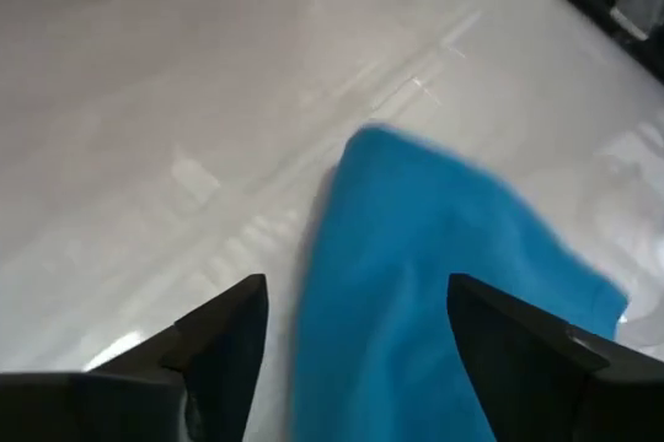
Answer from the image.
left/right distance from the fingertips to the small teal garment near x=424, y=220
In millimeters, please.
right by 46 mm
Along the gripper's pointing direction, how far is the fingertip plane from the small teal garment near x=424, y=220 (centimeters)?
11.0 cm
